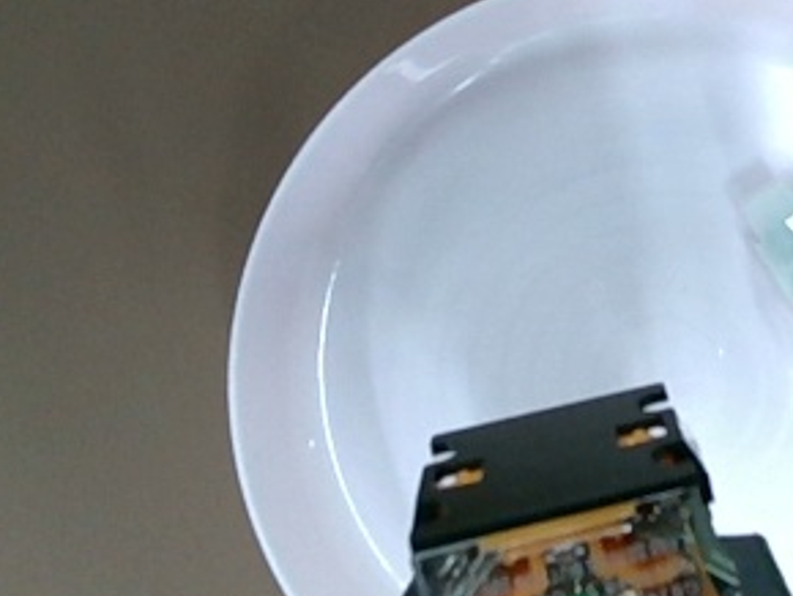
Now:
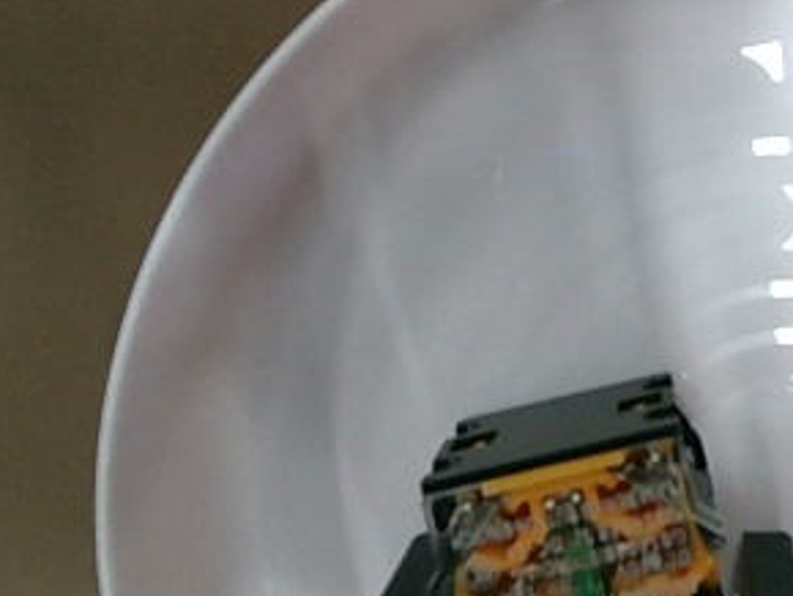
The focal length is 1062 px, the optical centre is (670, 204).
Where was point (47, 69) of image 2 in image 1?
[174, 166]
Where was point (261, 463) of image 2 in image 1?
[326, 396]
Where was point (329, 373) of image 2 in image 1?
[362, 336]
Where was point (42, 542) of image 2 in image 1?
[201, 459]
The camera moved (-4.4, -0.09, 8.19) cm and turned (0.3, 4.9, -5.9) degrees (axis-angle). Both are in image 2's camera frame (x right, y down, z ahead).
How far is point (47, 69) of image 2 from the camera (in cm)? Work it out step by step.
Match in image 1: (174, 166)
Lens distortion: small
Corrected for the turn = (174, 166) rotated by (-0.3, -4.9, 5.9) degrees = (65, 112)
Parallax in y = 112 - 69 = 43 px
Pixels from centre = 112 - 204 = -92 px
Depth = (focal length * move down - pixels from centre * move ahead) / parallax = (1062 * (-0.09) - (-92) * 8.19) / 43 = (-95.58 - (-753.48)) / 43 = 657.9 / 43 = 15.3 cm
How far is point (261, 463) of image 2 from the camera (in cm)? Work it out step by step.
Match in image 1: (326, 396)
Lens distortion: small
Corrected for the turn = (326, 396) rotated by (-0.3, -4.9, 5.9) degrees = (203, 366)
Parallax in y = 366 - 463 = -97 px
Pixels from centre = 366 - 204 = 162 px
Depth = (focal length * move down - pixels from centre * move ahead) / parallax = (1062 * (-0.09) - 162 * 8.19) / (-97) = (-95.58 - 1326.78) / (-97) = -1422.36 / (-97) = 14.7 cm
